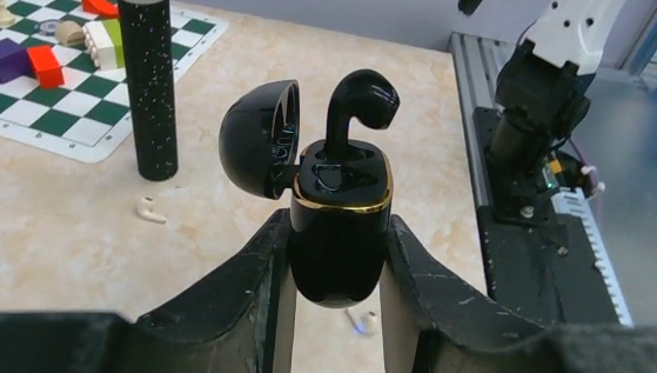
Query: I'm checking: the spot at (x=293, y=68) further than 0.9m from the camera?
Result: No
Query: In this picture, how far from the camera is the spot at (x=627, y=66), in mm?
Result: 811mm
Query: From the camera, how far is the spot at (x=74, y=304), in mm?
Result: 399mm
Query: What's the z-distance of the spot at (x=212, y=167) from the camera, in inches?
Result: 20.7in
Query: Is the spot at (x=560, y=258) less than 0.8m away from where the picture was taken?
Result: Yes
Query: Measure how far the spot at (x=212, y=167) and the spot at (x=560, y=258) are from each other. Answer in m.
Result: 0.360m
